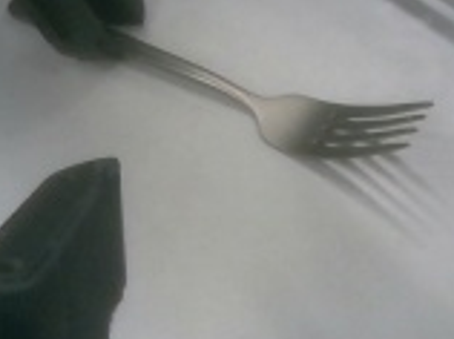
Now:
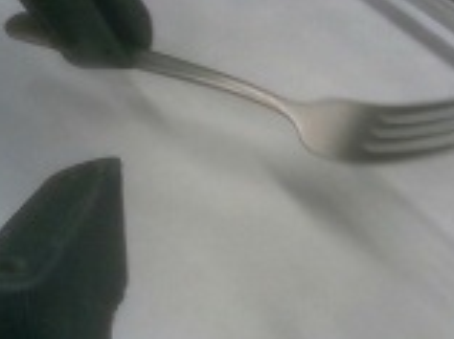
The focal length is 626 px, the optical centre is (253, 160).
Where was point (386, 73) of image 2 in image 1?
[343, 23]
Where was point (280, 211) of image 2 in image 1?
[238, 164]
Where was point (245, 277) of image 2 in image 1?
[205, 230]
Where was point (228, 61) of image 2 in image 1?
[185, 21]
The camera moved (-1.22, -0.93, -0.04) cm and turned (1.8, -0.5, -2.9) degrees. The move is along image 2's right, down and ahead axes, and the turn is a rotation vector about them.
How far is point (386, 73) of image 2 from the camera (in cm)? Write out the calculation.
Same point in image 1: (343, 23)
Lens distortion: small
Corrected for the turn = (343, 23) rotated by (-1.8, 0.5, 2.9) degrees = (354, 48)
Parallax in x = 354 - 386 = -32 px
Pixels from centre = 354 - 253 = 101 px
Depth = (focal length × move right - pixels from centre × move ahead) / parallax = (626 × (-1.22) - 101 × (-0.04)) / (-32) = (-763.72 - (-4.04)) / (-32) = -759.68 / (-32) = 23.7 cm
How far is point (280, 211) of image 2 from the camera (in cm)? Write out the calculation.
Same point in image 1: (238, 164)
Lens distortion: small
Corrected for the turn = (238, 164) rotated by (-1.8, 0.5, 2.9) degrees = (243, 183)
Parallax in x = 243 - 280 = -37 px
Pixels from centre = 243 - 253 = -10 px
Depth = (focal length × move right - pixels from centre × move ahead) / parallax = (626 × (-1.22) - (-10) × (-0.04)) / (-37) = (-763.72 - 0.4) / (-37) = -764.12 / (-37) = 20.7 cm
